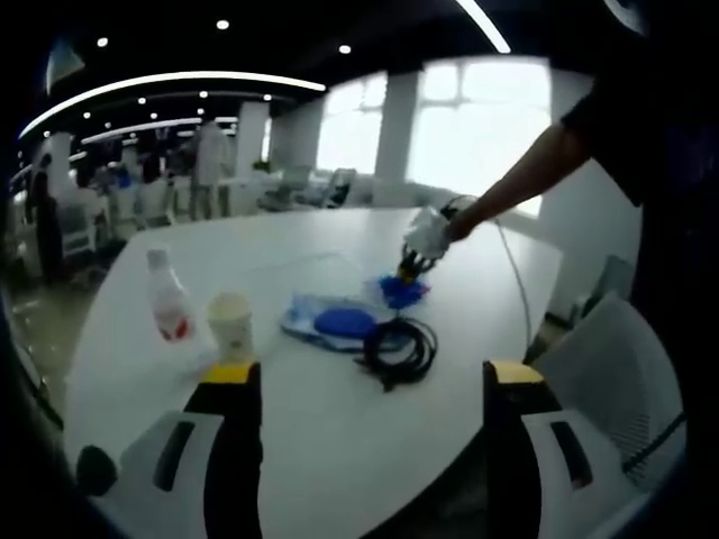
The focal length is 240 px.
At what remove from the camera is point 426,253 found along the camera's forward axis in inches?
15.08

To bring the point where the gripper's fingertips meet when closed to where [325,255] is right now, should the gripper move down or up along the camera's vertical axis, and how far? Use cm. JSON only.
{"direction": "up", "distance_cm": 7.9}

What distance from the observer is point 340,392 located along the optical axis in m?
0.271

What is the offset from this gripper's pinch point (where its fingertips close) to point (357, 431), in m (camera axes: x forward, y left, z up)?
(0.095, 0.010, -0.136)

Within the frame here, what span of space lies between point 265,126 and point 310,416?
19.820ft

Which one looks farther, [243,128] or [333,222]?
[243,128]

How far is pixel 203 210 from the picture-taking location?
7.243 feet

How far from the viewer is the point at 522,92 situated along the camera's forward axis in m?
1.604

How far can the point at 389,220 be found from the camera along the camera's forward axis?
4.172ft

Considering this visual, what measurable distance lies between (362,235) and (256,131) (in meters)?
5.295

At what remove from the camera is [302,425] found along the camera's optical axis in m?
0.216

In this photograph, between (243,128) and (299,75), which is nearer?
(299,75)

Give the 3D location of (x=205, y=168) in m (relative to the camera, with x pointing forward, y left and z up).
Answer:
(1.979, 1.774, 1.040)

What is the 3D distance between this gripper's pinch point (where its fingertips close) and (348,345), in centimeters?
23.9

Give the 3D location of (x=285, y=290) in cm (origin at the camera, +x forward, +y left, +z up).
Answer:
(48.3, 17.6, -5.3)

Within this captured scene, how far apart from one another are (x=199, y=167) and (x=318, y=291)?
248.3 cm

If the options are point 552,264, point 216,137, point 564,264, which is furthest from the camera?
point 216,137

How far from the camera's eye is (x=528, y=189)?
31.7 centimetres

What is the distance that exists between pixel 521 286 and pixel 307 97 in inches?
224.87

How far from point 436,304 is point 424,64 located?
11.179 feet

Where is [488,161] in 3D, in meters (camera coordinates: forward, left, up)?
(2.165, -1.286, 1.121)

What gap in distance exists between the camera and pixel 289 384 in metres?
0.267

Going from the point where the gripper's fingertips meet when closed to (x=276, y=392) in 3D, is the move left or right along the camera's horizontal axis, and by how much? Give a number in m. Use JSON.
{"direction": "left", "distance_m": 0.113}

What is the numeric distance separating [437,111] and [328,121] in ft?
7.922

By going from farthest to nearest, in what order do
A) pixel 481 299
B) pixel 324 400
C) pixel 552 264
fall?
pixel 552 264, pixel 481 299, pixel 324 400

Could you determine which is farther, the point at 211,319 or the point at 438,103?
the point at 438,103

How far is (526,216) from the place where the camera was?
6.463 feet
